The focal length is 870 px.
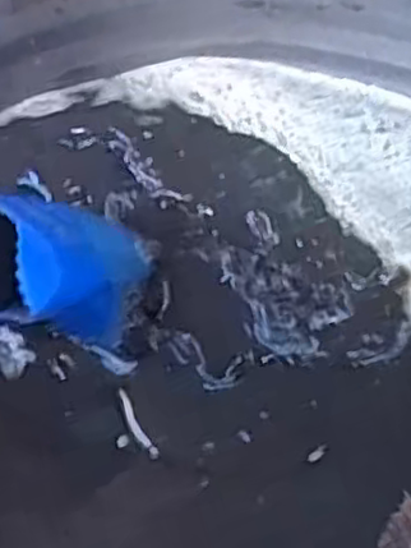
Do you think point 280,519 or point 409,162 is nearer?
point 280,519

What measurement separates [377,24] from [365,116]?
0.06 meters

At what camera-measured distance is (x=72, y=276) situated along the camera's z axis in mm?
438

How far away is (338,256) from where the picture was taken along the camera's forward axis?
1.744ft

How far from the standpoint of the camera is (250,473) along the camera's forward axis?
463 millimetres

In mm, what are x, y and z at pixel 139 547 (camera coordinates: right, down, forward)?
(-33, 138, 444)

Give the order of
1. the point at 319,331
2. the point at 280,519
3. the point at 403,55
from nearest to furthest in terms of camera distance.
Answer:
1. the point at 280,519
2. the point at 319,331
3. the point at 403,55

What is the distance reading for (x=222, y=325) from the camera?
0.50 meters

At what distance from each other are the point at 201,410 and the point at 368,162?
201 mm

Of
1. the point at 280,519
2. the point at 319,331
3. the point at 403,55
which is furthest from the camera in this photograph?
the point at 403,55

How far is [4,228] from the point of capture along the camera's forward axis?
40.3cm

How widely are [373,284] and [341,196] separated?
65mm

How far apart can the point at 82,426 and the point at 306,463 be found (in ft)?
0.40

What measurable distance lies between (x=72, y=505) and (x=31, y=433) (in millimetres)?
44

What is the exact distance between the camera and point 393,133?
0.58m

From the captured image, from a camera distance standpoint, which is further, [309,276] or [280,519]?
[309,276]

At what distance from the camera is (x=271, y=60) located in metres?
0.59

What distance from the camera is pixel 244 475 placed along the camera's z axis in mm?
463

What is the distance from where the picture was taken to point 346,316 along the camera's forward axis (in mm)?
509

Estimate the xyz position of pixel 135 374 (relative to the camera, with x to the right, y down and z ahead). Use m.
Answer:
(-0.039, 0.057, 0.493)

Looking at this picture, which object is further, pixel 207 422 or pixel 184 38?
pixel 184 38

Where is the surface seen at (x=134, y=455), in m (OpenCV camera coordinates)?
(-0.038, 0.097, 0.470)

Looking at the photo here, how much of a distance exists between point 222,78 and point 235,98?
0.062 feet
